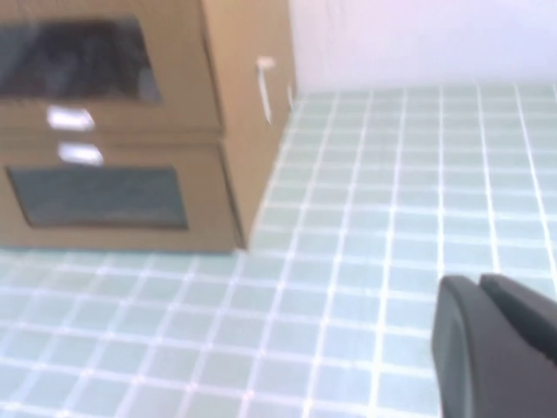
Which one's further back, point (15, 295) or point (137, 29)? point (15, 295)
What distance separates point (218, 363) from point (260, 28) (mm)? 348
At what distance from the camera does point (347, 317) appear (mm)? 469
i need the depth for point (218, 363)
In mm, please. 446
